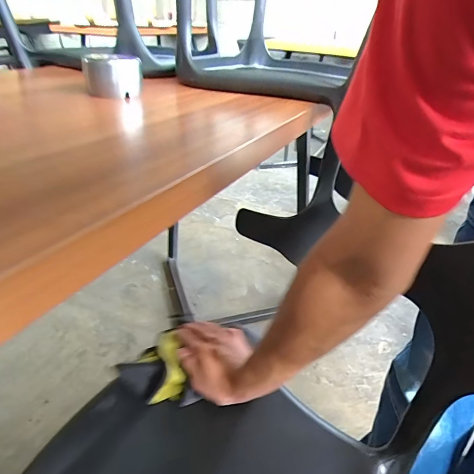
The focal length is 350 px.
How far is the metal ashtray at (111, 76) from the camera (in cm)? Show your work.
Opposite edges: (83, 76), (142, 76)
Actual size ≈ 8.9 cm
Size in pixels = 142 − 83 = 59 px
Depth = focal length × actual size ÷ size in pixels = 350 × 8.9 ÷ 59 = 52.8 cm
